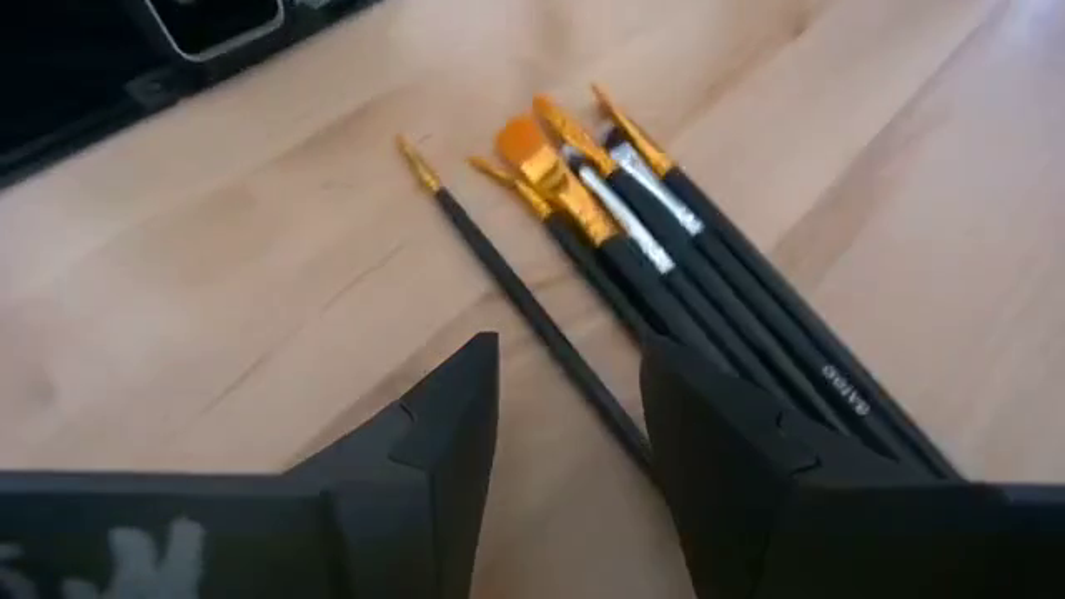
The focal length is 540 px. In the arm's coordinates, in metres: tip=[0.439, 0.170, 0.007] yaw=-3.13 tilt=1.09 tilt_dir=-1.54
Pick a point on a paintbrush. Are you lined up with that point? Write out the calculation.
Paintbrush: at (593, 390)
Spot straight below the gripper: (579, 415)
Offset right in the picture ≈ 0.003 m
Offset up in the picture ≈ 0.005 m
Picture right, in the arm's axes = (cos(yaw), sin(yaw)) = (cos(-3.13), sin(-3.13)) = (-1.000, -0.012)
Picture up, in the arm's axes = (-sin(yaw), cos(yaw)) = (0.012, -1.000)
Move = offset right × picture right + offset up × picture up = 0.003 × (-1.000, -0.012) + 0.005 × (0.012, -1.000) = (-0.003, -0.005) m
Target = tip + move = (0.439, 0.170) + (-0.003, -0.005) = (0.436, 0.165) m
Distance to move = √((-0.003)² + (-0.005)²) = 0.006 m
Lined up (within 0.02 m)? 0.006 < 0.02, so yes
